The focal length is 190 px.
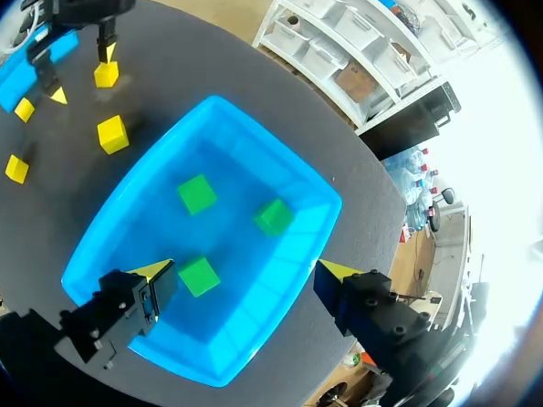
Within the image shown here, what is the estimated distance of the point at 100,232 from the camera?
0.104 metres

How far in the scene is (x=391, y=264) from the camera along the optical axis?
31.3cm

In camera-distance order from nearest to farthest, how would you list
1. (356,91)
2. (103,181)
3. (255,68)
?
1. (103,181)
2. (255,68)
3. (356,91)

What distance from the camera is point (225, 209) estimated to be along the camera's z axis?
0.673 feet

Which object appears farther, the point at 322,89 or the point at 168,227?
the point at 322,89

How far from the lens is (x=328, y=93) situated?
1.239 metres

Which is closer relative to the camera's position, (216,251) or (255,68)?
(216,251)

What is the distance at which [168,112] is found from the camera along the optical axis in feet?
0.658

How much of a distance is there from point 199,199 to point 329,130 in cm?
24.2

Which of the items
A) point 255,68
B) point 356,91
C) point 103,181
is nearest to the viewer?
point 103,181

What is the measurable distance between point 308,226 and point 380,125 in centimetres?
151.3

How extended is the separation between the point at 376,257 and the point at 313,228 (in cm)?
19.5

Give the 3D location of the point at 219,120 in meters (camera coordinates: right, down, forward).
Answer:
(-0.049, -0.080, 0.171)

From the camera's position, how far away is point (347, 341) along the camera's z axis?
0.820ft

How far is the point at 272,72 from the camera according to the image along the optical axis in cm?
27.8

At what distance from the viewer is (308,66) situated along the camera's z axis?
46.14 inches

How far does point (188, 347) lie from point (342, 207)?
0.895ft

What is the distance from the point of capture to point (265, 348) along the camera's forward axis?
20.0 centimetres

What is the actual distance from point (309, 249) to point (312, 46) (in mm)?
1391

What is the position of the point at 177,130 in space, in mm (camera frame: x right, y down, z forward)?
(-74, -58, 134)

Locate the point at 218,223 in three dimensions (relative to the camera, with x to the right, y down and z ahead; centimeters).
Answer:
(-5.6, 2.1, 20.0)

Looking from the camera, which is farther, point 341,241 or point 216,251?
point 341,241

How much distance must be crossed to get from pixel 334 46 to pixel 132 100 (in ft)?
4.788
